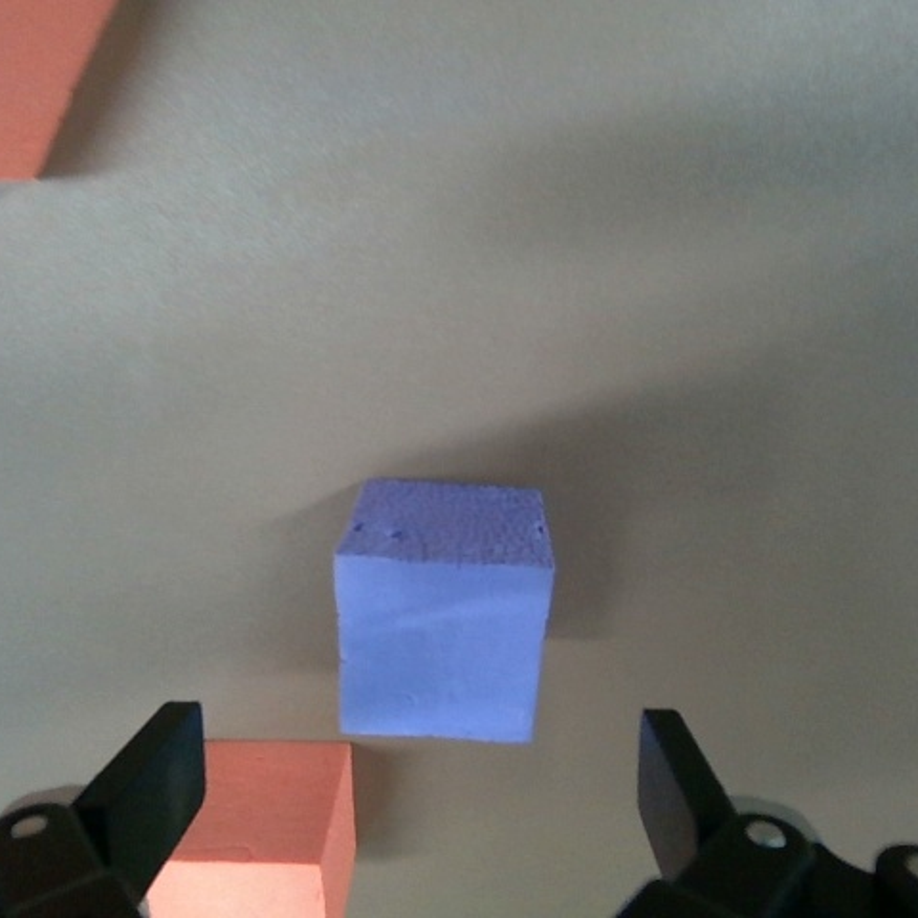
If a tracker's offset is estimated x minus true x (rightward positive), and it put the estimate on the purple-blue block at x=444, y=565 when the truth was the red block at x=268, y=846, is the offset positive or negative? Answer in JSON.

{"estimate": "positive"}

Reading the photo as a north-up map, which of the purple-blue block at x=444, y=565 or the red block at x=268, y=846 would you reach first when walking in from its southern edge? Answer in JSON.

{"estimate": "the red block"}

If this image had been mistakenly mirrored left-to-right, on which side of the purple-blue block at x=444, y=565 would the red block at x=268, y=846 appear, right or left? Answer in JSON.

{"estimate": "right"}

